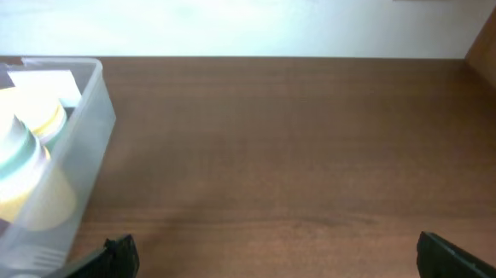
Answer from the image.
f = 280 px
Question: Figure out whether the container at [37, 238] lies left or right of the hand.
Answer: left

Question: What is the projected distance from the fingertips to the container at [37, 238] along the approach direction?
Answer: 4.9 in

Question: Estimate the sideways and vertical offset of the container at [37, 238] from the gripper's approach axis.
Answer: 8.7 in to the left, 4.4 in down

